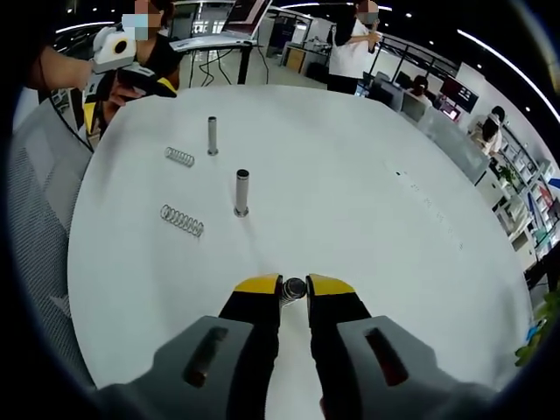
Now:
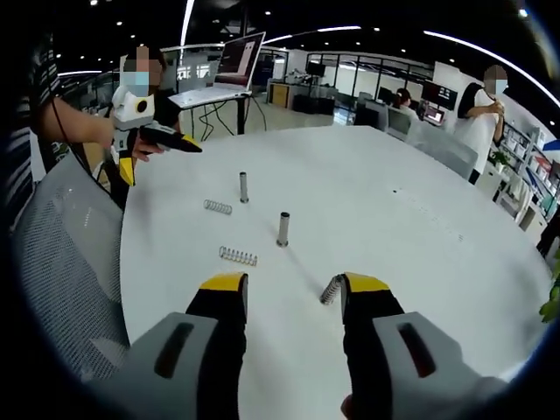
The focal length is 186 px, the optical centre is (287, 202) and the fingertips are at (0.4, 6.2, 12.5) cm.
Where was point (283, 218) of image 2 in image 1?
[240, 178]
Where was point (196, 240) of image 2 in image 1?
[144, 194]
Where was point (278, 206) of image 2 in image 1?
[245, 165]
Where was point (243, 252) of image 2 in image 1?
[188, 216]
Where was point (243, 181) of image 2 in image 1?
[212, 128]
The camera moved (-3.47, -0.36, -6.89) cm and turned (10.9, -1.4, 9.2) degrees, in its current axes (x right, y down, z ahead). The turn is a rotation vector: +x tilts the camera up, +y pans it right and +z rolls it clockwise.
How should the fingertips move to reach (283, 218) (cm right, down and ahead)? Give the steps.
Same point in image 1: (240, 178)
Lens distortion: small
With the camera's turn undone = (240, 178) rotated by (-10.9, 1.4, -9.2) degrees = (245, 221)
Shift in x = 245 − 283 = -38 px
Pixels from centre = 245 − 287 = -42 px
Depth = (focal length × move right − pixels from centre × move ahead) / shift = (186 × (-3.47) − (-42) × (-6.89)) / (-38) = (-645.42 − 289.38) / (-38) = -934.8 / (-38) = 24.6 cm
Right of the camera = (x − centre x) × depth / focal length = (283 − 287) × 24.6 / 186 = -0.5 cm
Down from the camera = (y − centre y) × depth / focal length = (218 − 202) × 24.6 / 186 = 2.1 cm
From the fingertips = (right, down, depth) − fingertips = (-0.5, 2.1, 24.6) − (0.4, 6.2, 12.5) = (-0.9, -4.1, 12.1) cm
Would closing now pinch that exact spot? no
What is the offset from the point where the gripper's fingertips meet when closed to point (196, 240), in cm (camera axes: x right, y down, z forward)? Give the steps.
Same point in image 1: (144, 194)
Lens distortion: too large to triangulate
Estimated depth ≈ 25.7 cm
Right of the camera ≈ -14.0 cm
Down from the camera ≈ 5.9 cm
From the fingertips = (right, down, depth) − fingertips = (-14.0, 5.9, 25.7) − (0.4, 6.2, 12.5) = (-14.4, -0.3, 13.2) cm
Would closing now pinch that exact spot? no
